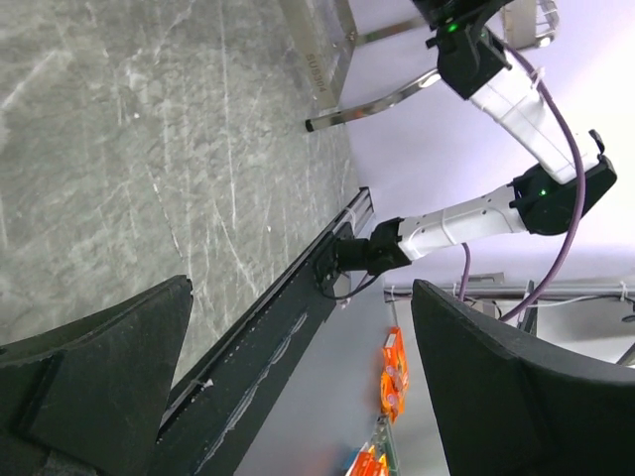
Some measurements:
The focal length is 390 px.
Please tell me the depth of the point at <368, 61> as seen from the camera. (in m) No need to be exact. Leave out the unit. 0.87
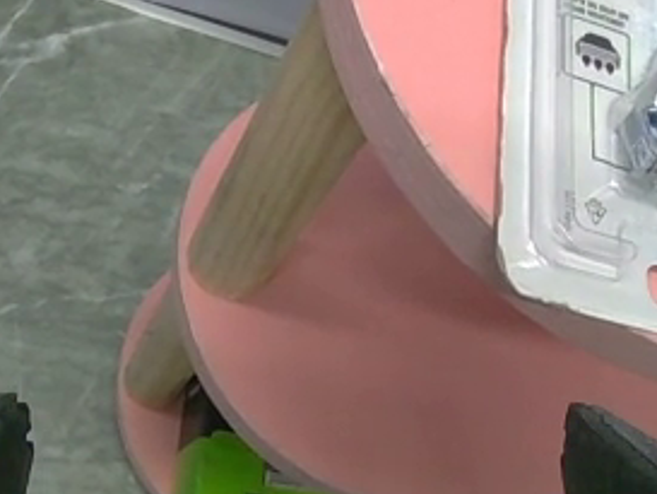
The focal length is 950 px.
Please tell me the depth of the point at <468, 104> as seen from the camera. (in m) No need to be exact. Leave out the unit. 0.18
